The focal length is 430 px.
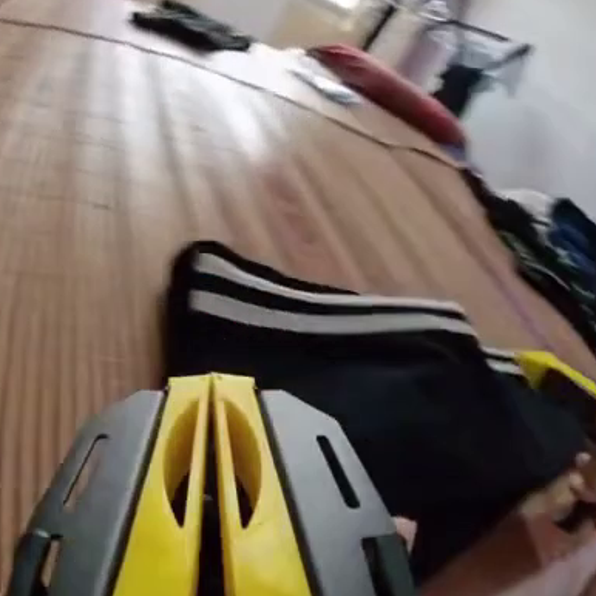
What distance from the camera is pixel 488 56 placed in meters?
3.981

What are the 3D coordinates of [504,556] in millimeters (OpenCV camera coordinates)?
(258, 284, 429)

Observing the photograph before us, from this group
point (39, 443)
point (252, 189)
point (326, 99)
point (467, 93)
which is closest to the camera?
point (39, 443)

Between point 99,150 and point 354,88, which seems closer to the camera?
point 99,150

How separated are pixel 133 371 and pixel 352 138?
1207mm

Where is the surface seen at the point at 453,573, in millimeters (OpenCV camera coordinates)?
(169, 264, 371)

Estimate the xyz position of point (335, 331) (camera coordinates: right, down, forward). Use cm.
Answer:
(3.9, 3.2, 45.0)

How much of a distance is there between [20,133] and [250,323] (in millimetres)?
473

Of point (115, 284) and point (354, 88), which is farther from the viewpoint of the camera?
point (354, 88)

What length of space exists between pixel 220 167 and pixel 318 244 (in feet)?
0.726

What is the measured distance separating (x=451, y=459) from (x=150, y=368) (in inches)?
12.17

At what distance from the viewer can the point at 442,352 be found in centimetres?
51.6

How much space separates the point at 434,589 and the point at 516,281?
0.969 metres

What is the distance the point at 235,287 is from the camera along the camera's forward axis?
41.4cm

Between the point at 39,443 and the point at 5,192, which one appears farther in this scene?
the point at 5,192

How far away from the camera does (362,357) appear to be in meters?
0.456

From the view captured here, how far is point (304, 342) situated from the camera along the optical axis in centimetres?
42.1

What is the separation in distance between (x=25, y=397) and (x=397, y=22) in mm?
5183

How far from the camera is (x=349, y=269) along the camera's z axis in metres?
0.711

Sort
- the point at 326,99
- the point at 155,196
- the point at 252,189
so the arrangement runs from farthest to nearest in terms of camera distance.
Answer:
the point at 326,99 → the point at 252,189 → the point at 155,196

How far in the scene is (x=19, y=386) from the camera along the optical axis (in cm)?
28.4

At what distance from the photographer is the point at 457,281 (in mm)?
935

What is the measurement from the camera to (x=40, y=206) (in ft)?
1.480
